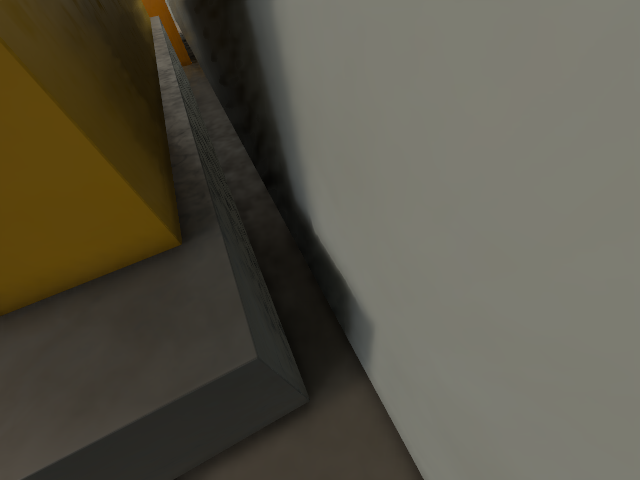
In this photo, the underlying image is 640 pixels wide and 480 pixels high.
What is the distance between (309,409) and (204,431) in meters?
0.233

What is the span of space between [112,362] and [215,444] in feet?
0.866

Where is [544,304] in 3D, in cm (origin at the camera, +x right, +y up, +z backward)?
(7.8, -2.2, -8.5)

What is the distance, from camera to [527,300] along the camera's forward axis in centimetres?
9.1

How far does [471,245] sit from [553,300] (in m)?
0.032

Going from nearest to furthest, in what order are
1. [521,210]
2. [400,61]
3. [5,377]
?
[521,210], [400,61], [5,377]

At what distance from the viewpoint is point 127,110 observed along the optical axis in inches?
12.94

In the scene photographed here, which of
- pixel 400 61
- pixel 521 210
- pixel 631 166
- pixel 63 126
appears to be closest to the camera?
pixel 631 166

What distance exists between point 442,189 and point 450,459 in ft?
0.933

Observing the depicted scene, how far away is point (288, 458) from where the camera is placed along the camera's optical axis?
443 mm

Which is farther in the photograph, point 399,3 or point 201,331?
point 201,331

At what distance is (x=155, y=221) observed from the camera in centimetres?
27.7

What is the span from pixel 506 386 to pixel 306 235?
0.408 metres

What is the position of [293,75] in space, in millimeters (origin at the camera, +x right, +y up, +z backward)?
(-23, 142, -214)

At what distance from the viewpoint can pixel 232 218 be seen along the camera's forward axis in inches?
21.34

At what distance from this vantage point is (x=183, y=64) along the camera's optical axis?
200.2 centimetres

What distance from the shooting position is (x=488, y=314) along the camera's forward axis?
0.370 feet

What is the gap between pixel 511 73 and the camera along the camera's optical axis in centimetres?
6.7

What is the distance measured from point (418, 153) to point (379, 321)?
0.210 meters

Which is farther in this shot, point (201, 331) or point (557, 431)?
point (201, 331)

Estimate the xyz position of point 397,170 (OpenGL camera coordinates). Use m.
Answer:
(0.041, 0.037, -0.132)

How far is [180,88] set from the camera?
0.694 meters

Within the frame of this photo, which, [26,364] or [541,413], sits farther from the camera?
[26,364]
